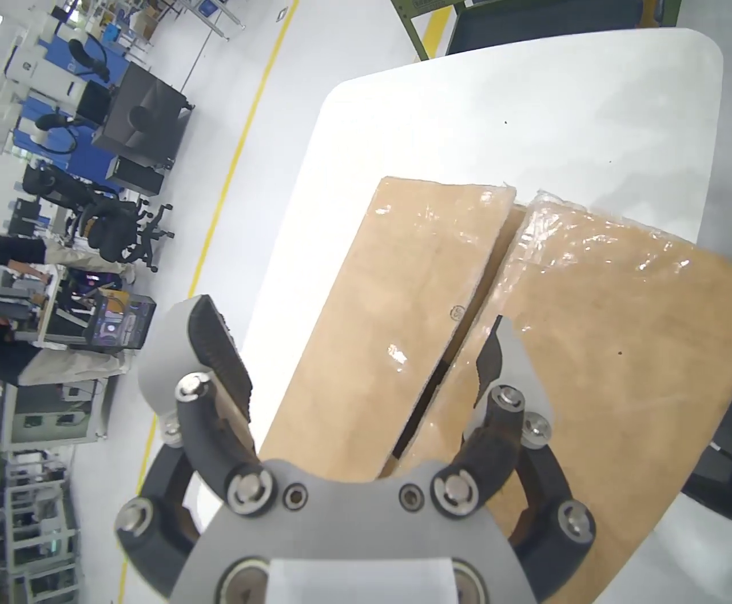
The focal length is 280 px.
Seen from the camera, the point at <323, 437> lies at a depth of 0.224 metres.
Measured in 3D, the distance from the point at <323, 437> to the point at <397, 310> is 0.123 metres.
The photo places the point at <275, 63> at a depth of 1.976 metres.
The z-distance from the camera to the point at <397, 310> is 0.201 metres.
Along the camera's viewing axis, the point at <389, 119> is 0.450 metres out.
